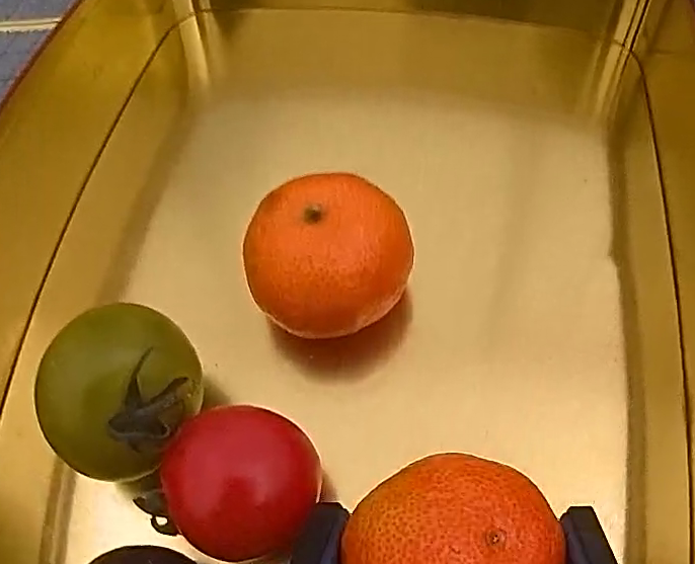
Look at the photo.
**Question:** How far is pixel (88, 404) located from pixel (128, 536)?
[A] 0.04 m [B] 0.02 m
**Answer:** [A] 0.04 m

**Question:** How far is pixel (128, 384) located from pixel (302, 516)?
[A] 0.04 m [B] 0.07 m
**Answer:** [A] 0.04 m

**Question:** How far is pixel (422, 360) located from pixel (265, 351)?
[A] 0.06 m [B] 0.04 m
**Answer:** [B] 0.04 m

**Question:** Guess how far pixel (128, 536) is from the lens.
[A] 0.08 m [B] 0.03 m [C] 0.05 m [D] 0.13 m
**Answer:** [D] 0.13 m

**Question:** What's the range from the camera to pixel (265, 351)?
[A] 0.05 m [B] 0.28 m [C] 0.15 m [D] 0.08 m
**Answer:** [C] 0.15 m

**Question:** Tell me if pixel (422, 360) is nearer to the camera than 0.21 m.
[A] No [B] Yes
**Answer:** [B] Yes

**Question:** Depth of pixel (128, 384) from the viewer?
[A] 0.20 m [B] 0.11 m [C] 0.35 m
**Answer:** [B] 0.11 m

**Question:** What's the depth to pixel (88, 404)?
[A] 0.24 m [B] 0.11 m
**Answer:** [B] 0.11 m

